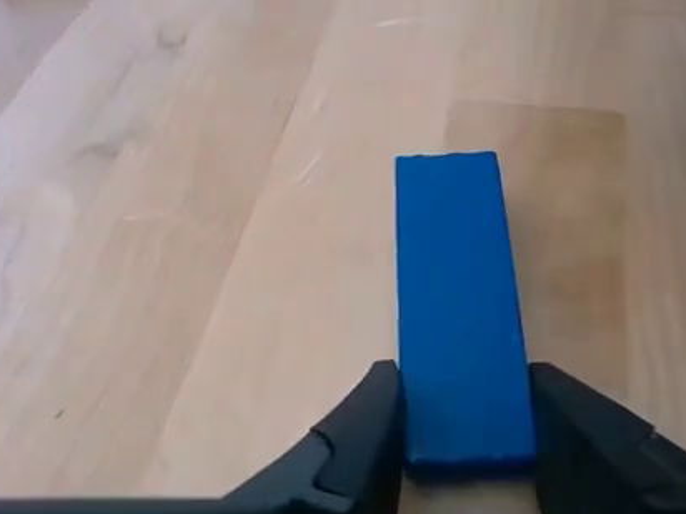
the long blue block near column 452, row 285 measured width: 2.4 cm
the long blue block near column 452, row 285 range from camera: 10.8 cm
